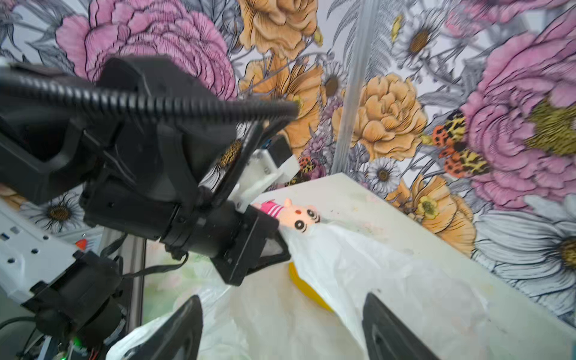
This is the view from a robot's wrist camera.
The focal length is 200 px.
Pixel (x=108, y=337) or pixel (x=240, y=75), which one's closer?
pixel (x=108, y=337)
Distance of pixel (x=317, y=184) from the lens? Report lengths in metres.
0.727
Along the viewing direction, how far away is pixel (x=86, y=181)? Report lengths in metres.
0.136
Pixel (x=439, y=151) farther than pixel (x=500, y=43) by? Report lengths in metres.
0.129
